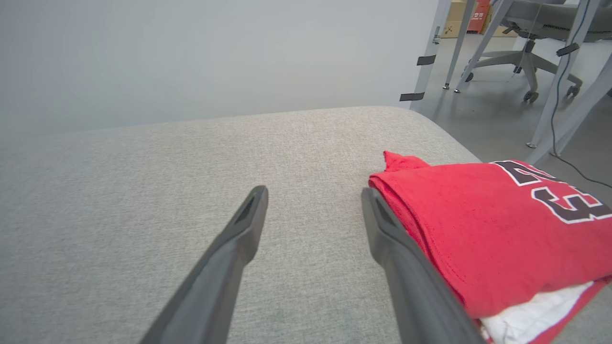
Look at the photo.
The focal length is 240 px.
extra camera distance point 152,98 compared to the garment at pixel 497,229 - 392mm.
the office chair at pixel 530,29 ↔ point 464,188 distance - 1737mm.
depth order point 267,328 vs the office chair at pixel 530,29 - farther - The office chair at pixel 530,29.
the garment at pixel 497,229 ↔ point 421,32 distance - 527mm.
point 421,32 minus point 152,163 depth - 250mm.
